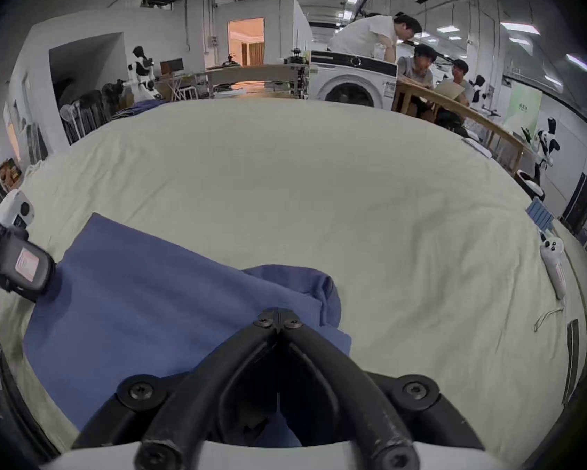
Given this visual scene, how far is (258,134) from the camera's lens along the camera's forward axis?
343mm

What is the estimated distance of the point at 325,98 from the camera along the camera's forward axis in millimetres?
1094

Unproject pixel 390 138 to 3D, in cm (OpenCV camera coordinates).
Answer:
(23.2, -22.1, 39.4)

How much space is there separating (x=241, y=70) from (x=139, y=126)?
3.317ft

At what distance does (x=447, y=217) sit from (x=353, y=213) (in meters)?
0.138

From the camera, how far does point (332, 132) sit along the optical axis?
1.223ft

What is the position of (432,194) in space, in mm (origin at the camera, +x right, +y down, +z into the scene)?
(205, -56, 241)

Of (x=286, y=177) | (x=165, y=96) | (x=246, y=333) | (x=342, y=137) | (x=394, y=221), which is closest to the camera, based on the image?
(x=246, y=333)

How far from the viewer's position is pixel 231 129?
0.368 m

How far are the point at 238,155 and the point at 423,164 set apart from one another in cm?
33.4

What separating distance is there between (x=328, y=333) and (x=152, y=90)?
13.559 ft

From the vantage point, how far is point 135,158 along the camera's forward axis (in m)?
0.276

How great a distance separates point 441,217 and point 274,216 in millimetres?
209

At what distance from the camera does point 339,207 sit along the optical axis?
0.204 meters

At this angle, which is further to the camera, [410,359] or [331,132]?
[331,132]

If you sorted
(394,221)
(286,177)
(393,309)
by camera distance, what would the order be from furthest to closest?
1. (286,177)
2. (394,221)
3. (393,309)

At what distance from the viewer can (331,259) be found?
0.522ft

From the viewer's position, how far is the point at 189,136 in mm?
341

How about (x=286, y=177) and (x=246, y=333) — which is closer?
(x=246, y=333)

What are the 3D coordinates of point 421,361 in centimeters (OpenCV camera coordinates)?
(9.2, 9.0, 10.4)

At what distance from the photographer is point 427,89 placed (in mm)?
888

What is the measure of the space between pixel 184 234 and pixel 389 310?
0.184 metres
